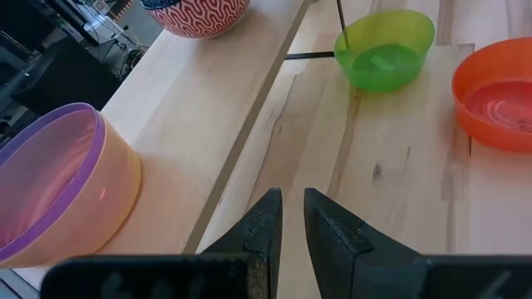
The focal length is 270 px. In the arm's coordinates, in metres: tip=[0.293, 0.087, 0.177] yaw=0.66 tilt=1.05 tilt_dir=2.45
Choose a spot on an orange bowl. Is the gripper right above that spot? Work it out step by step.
Orange bowl: pixel (492, 78)
Where the gripper would land: (352, 288)
Gap right in the picture ≈ 0.188 m
Gap up in the picture ≈ 0.191 m
Picture right, in the arm's axes = (cos(yaw), sin(yaw)) = (cos(0.66), sin(0.66)) = (0.790, 0.613)
Picture up, in the arm's axes = (-sin(yaw), cos(yaw)) = (-0.613, 0.790)
Move = gap right × picture right + gap up × picture up = 0.188 × (0.790, 0.613) + 0.191 × (-0.613, 0.790) = (0.031, 0.266) m
New position = tip + move = (0.293, 0.087) + (0.031, 0.266) = (0.324, 0.353) m
Distance to move = √(0.031² + 0.266²) = 0.268 m
Lined up (within 0.02 m)? 0.268 ≥ 0.02, so no
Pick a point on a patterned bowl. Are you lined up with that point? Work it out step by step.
Patterned bowl: pixel (196, 19)
Where the gripper would land: (352, 288)
Gap right in the picture ≈ -0.078 m
Gap up in the picture ≈ 0.192 m
Picture right, in the arm's axes = (cos(yaw), sin(yaw)) = (cos(0.66), sin(0.66)) = (0.790, 0.613)
Picture up, in the arm's axes = (-sin(yaw), cos(yaw)) = (-0.613, 0.790)
Move = gap right × picture right + gap up × picture up = -0.078 × (0.790, 0.613) + 0.192 × (-0.613, 0.790) = (-0.179, 0.104) m
New position = tip + move = (0.293, 0.087) + (-0.179, 0.104) = (0.114, 0.191) m
Distance to move = √((-0.179)² + 0.104²) = 0.207 m
Lined up (within 0.02 m)? 0.207 ≥ 0.02, so no
